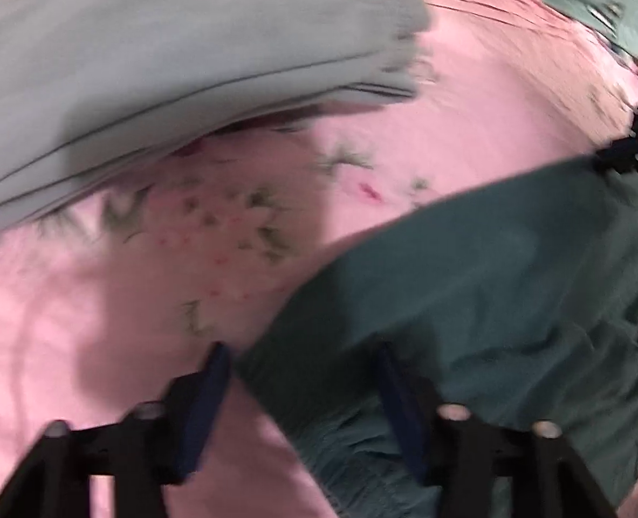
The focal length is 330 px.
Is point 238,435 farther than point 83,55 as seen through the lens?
Yes

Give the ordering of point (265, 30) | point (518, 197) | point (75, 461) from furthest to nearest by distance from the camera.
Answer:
point (518, 197)
point (265, 30)
point (75, 461)

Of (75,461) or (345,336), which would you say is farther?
(345,336)

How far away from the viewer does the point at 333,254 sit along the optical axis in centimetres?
14.3

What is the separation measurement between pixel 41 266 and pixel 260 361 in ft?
0.362

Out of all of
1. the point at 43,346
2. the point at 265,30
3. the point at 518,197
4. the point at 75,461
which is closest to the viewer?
the point at 75,461

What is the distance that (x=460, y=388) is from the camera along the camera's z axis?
0.123m

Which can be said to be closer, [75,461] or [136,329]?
[75,461]

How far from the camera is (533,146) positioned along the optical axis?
19.4 cm

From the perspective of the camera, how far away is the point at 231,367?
0.385 ft

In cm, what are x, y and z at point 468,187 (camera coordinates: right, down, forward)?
(8.4, -4.0, 16.9)

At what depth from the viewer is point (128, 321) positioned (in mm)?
118

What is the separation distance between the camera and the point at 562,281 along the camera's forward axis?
0.505ft

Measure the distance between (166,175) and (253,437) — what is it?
0.391 feet

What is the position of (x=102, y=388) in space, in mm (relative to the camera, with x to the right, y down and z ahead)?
(-89, 54, 108)

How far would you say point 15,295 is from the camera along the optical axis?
10.5 cm

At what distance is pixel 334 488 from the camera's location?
103 mm

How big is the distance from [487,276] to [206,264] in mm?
127

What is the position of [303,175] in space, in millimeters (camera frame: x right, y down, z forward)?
(-7, -39, 150)

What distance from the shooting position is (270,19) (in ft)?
0.263

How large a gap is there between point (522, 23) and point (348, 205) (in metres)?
0.338

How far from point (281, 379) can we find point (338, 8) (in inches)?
5.08

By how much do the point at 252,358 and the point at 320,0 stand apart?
129 millimetres
